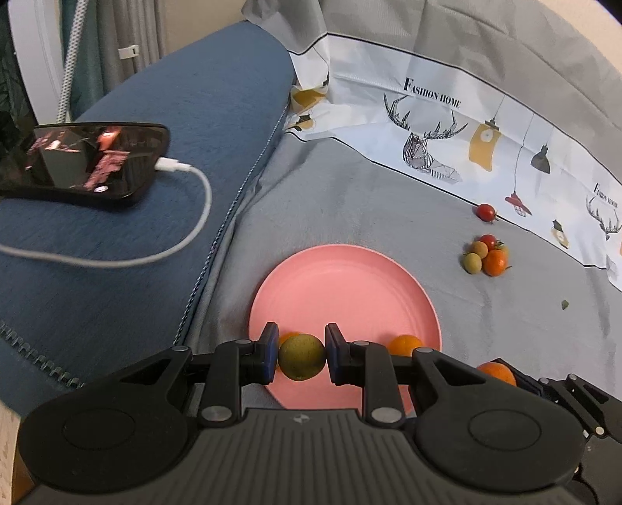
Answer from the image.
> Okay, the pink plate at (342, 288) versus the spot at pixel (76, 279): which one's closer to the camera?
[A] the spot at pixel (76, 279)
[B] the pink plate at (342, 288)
[A]
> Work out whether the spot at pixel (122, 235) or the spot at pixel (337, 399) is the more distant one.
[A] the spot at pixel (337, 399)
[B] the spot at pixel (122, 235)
[A]
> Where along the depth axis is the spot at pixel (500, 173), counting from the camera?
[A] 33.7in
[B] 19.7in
[B]
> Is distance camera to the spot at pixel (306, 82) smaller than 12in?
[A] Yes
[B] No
[B]
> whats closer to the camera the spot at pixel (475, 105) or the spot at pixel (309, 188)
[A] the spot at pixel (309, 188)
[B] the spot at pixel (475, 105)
[A]
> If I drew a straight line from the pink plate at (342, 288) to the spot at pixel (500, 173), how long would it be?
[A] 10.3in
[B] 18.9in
[B]
